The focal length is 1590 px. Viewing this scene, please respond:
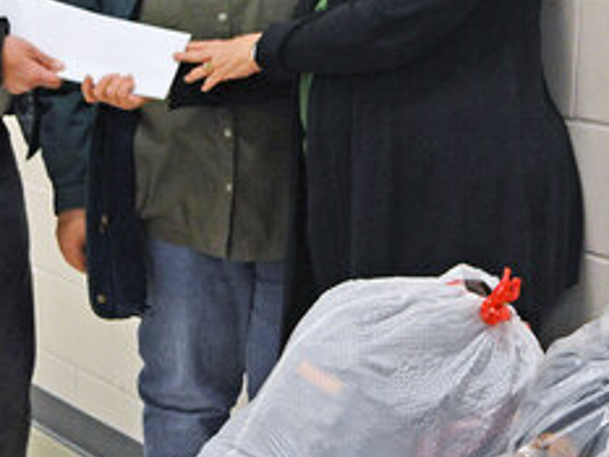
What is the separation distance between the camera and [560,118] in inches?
94.9

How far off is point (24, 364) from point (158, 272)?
492 mm

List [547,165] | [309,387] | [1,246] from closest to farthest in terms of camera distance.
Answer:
[309,387] < [547,165] < [1,246]

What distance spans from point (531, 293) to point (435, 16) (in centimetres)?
44

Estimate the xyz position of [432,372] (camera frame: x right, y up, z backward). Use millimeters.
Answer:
(150, -171, -1942)

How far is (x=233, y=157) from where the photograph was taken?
250 cm

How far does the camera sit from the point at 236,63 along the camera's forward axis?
7.60 feet

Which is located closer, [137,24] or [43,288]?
[137,24]

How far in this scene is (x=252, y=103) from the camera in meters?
2.47

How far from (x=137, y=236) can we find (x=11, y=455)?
0.64 metres

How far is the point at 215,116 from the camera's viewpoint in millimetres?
2489

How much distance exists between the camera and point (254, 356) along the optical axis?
2.59m

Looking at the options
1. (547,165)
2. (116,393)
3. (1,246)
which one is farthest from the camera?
(116,393)

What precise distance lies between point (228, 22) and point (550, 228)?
1.85ft

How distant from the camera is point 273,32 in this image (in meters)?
2.27

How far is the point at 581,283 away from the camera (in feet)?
8.07

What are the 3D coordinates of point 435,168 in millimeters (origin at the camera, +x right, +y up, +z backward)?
(178, 84, -2233)

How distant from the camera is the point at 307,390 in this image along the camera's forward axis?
1.95 m

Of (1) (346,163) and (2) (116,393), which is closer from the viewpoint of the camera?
(1) (346,163)

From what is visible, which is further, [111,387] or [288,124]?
[111,387]

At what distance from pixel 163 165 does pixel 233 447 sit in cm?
69

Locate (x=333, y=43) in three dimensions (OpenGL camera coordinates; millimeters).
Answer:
(39, 255, -2190)

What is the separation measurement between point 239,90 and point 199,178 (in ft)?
0.56
